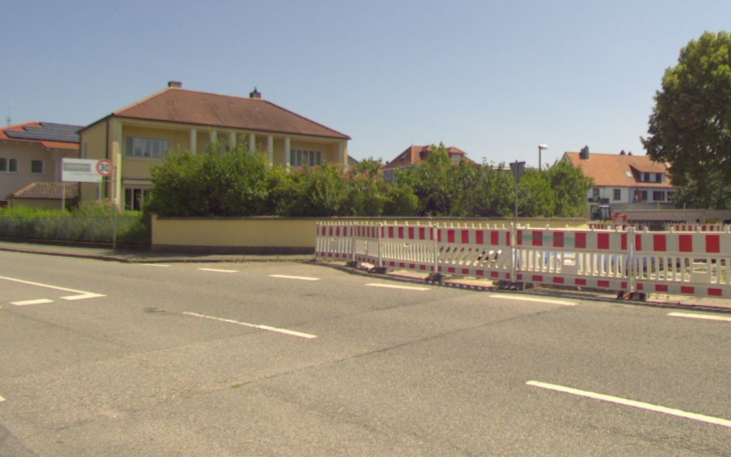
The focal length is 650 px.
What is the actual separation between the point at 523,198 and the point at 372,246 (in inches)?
407

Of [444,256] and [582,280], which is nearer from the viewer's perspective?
[582,280]

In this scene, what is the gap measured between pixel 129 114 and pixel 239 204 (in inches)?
817

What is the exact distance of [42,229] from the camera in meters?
33.0

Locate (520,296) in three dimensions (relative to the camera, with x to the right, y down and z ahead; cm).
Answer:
(252, 107, 1030)

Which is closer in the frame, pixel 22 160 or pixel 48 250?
pixel 48 250

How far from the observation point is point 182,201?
23017mm

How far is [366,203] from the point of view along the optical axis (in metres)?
20.8

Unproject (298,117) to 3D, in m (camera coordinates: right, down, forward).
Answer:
(-4.71, -7.77, 47.24)

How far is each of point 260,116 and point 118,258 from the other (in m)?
25.4

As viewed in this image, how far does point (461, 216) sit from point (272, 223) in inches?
240

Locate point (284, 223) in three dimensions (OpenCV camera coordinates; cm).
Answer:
(-246, -15, 2069)

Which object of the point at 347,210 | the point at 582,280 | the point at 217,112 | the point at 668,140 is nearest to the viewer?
the point at 582,280

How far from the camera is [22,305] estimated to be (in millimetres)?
10818

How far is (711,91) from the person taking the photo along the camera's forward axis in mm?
30771

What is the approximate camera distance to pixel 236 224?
21.3 m

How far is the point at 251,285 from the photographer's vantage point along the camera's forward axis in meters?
12.8

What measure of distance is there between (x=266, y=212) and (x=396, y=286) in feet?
37.9

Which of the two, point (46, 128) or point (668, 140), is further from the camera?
point (46, 128)

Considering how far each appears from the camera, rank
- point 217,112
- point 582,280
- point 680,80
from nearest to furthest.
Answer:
point 582,280, point 680,80, point 217,112

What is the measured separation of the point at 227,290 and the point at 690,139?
98.9ft

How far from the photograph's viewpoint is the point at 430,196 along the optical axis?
21.5 metres

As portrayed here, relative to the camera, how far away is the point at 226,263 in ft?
60.4
